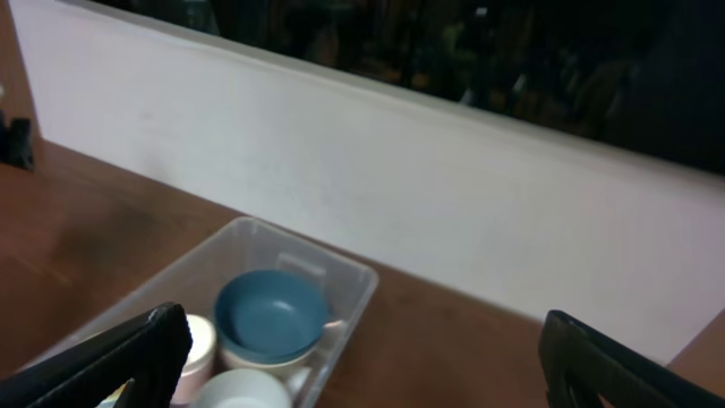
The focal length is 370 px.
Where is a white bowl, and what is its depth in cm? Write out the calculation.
Pixel: (242, 389)
Edges: (203, 388), (283, 388)
Span in the image = 283 - 203 = 80 px
Physical span ≈ 10.1 cm
Distance = focal length · physical span / span in the image = 370 · 10.1 / 80 = 46.7 cm
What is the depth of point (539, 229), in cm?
71.0
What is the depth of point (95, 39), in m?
0.809
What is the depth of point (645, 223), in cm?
64.9
